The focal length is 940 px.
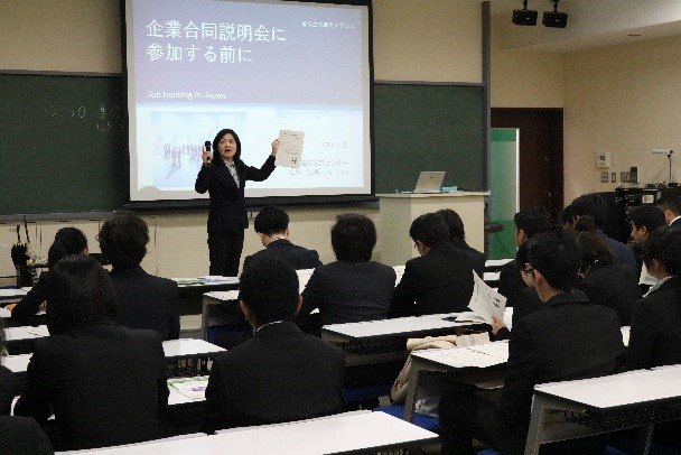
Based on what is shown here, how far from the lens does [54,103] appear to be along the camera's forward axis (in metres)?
7.66

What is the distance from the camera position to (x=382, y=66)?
9180mm

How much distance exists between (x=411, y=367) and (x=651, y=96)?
26.1ft

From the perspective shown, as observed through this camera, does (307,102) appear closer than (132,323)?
No

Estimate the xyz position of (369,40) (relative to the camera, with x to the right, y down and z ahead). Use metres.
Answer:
(0.27, -1.76, 8.87)

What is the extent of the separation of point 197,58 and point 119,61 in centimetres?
65

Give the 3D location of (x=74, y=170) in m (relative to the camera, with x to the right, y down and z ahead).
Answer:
(-2.20, -0.47, 7.79)

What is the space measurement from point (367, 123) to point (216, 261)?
95.9 inches

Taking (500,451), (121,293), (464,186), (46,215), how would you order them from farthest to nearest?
1. (464,186)
2. (46,215)
3. (121,293)
4. (500,451)

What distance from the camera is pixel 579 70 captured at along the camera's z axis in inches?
449

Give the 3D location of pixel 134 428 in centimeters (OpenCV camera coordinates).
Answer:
(-58, 56, 264)

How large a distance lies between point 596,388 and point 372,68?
21.0ft

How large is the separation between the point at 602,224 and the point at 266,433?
358cm

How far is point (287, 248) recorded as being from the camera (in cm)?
522

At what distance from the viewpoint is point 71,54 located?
304 inches

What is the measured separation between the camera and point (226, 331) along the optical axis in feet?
17.9

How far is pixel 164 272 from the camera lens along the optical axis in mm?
8180

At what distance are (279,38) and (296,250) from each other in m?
3.66

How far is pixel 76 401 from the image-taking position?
2572 millimetres

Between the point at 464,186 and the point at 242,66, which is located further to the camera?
the point at 464,186

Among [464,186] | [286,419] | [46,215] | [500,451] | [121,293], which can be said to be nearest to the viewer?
[286,419]

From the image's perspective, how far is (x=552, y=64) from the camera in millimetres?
11492

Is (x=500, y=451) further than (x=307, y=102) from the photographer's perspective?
No
